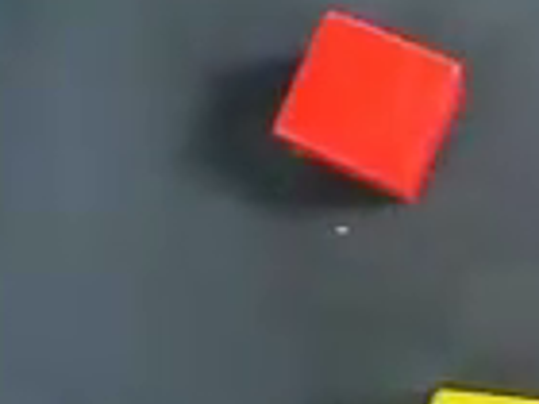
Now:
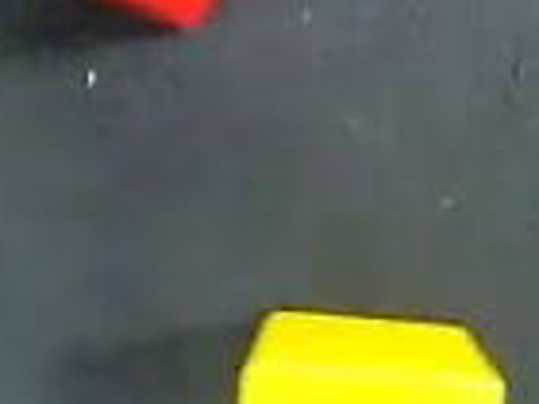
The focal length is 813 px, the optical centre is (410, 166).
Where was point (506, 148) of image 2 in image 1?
out of view
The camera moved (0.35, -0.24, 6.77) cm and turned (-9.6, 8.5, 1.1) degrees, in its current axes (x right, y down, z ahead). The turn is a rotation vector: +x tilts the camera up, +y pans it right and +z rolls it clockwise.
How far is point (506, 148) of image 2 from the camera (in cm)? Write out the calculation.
Same point in image 1: out of view, so can't triangulate
Depth by eye ≈ 11.9 cm
